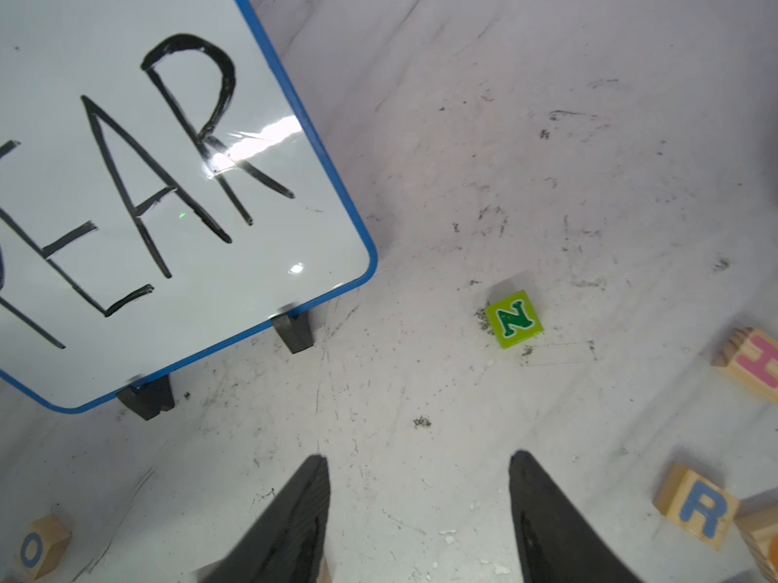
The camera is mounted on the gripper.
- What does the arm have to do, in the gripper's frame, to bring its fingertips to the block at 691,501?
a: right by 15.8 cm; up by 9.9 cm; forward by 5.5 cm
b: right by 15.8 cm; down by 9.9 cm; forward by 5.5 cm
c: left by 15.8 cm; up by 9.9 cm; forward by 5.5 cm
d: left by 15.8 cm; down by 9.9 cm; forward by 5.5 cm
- b
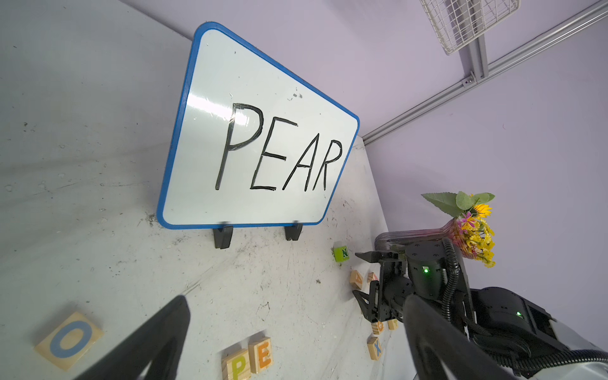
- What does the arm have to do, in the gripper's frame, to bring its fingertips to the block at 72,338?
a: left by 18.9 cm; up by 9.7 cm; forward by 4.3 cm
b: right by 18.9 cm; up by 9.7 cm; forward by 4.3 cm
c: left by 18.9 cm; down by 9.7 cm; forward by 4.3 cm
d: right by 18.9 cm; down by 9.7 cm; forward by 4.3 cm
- c
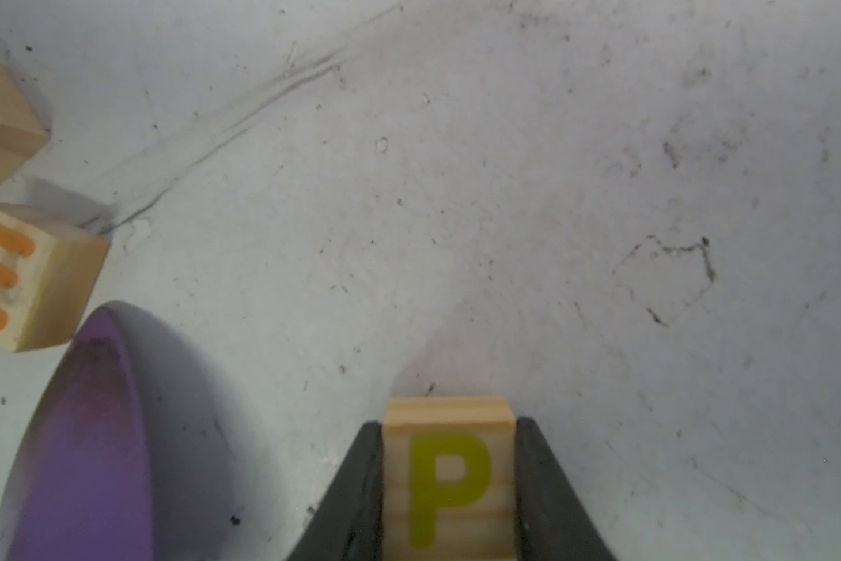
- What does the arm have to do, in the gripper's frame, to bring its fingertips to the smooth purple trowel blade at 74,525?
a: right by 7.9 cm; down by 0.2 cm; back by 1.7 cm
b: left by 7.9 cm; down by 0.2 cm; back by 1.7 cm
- b
